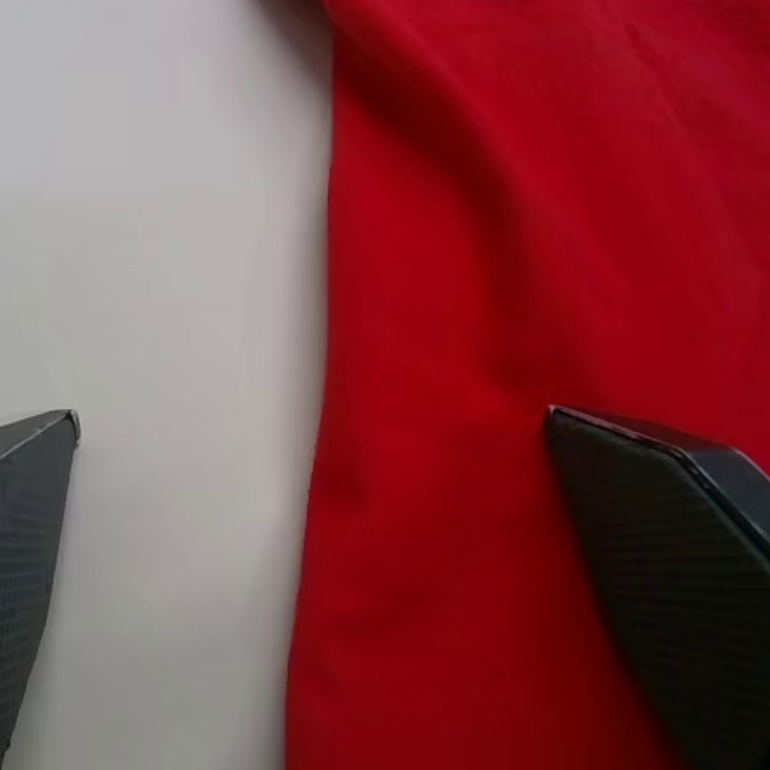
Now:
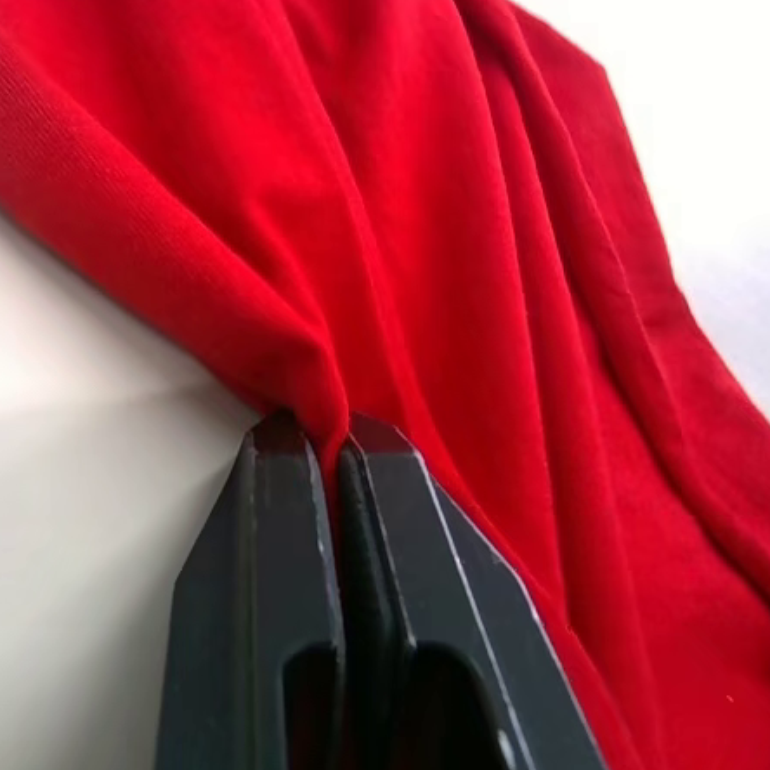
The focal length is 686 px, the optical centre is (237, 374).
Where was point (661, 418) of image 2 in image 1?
out of view
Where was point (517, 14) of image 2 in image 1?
out of view
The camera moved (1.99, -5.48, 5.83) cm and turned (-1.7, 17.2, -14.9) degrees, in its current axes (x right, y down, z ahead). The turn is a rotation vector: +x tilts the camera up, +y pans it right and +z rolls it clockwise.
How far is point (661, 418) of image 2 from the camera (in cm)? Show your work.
In image 1: out of view, so can't triangulate
Depth by eye ≈ 12.6 cm
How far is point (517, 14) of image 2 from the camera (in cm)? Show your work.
In image 1: out of view, so can't triangulate
Depth by eye ≈ 16.8 cm
